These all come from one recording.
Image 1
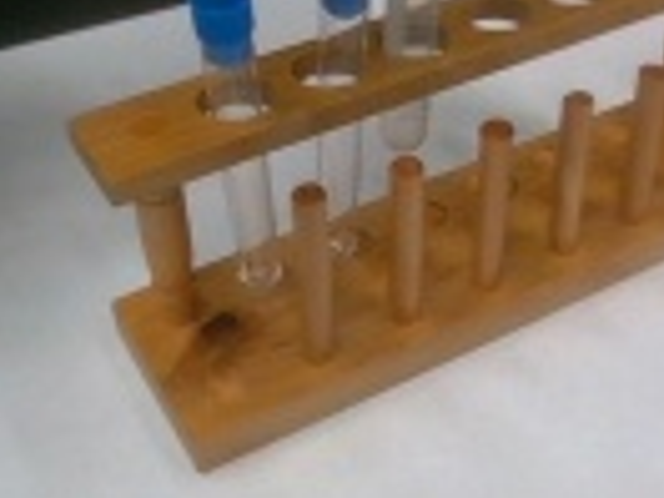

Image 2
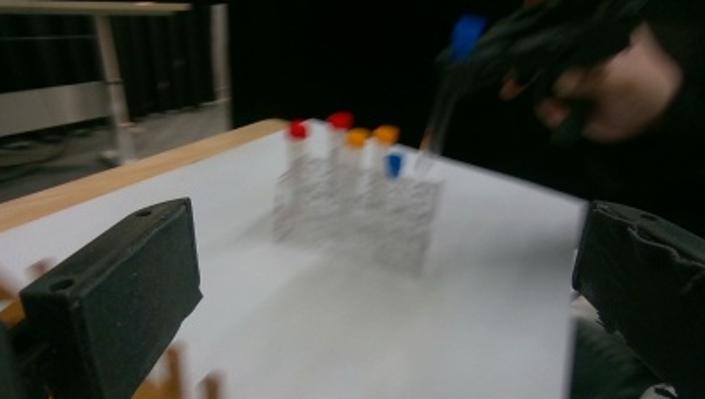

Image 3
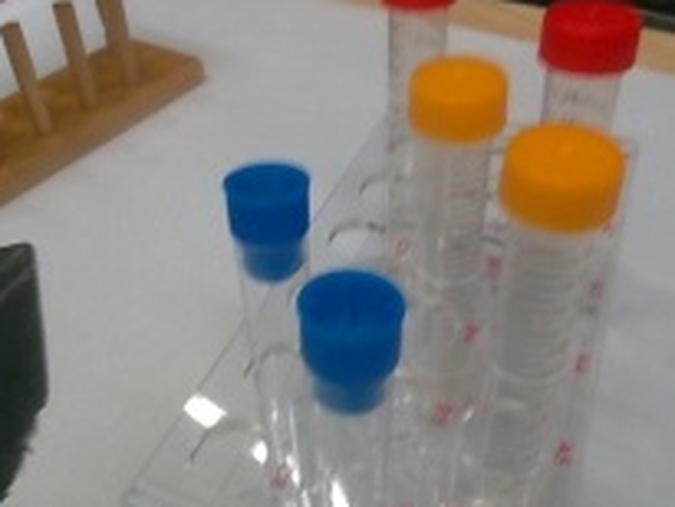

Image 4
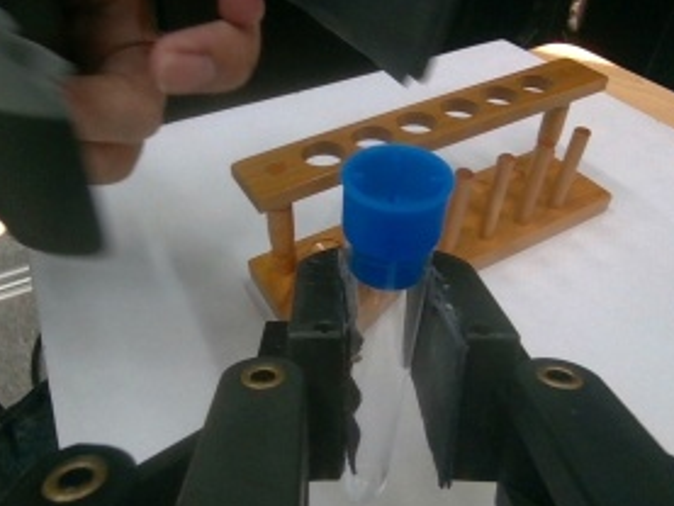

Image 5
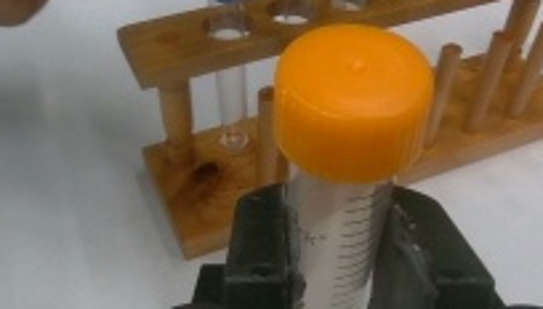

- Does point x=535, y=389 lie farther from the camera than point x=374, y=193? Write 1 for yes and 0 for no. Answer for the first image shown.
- 0
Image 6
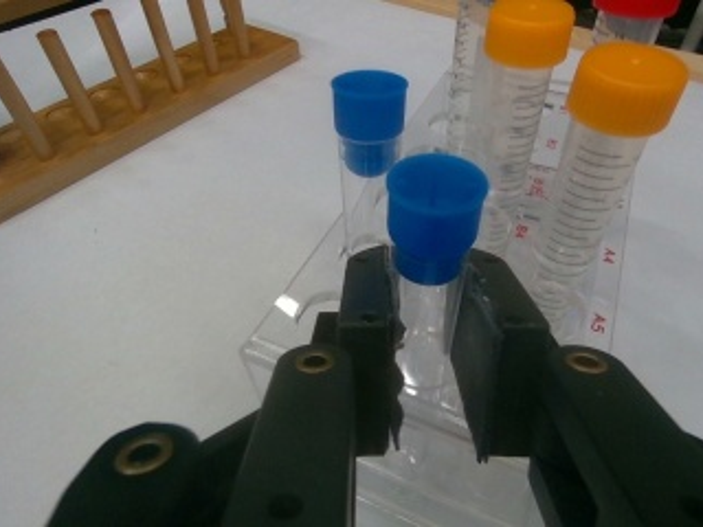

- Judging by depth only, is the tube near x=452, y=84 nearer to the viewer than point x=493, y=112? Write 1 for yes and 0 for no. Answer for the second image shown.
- 1
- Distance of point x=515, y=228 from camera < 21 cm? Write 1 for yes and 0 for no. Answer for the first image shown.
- 0
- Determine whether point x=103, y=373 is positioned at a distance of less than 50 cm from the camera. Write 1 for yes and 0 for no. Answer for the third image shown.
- 1
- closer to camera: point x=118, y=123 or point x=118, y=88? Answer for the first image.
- Point x=118, y=123, by the look of it.
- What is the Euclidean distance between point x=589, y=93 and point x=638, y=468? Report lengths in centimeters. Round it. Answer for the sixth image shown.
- Just about 7 cm.
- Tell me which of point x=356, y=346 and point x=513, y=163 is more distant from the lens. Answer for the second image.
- Point x=513, y=163 is deeper.
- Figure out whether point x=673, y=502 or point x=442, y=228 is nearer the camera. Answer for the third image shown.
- Point x=442, y=228 is closer to the camera.
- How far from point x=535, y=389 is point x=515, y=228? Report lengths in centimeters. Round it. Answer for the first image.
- Estimated: 6 cm.
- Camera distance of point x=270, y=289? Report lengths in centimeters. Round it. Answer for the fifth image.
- I'd say 7 cm.
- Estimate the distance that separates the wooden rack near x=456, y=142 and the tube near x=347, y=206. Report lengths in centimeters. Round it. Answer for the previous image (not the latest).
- Roughly 24 cm.
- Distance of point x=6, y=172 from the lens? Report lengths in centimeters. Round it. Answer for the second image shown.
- Approximately 163 cm.
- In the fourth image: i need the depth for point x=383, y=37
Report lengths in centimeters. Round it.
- I'd estimate 11 cm.
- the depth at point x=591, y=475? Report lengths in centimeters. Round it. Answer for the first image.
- That's 30 cm.
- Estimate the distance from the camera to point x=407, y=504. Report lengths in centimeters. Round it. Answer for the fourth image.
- It's about 23 cm away.
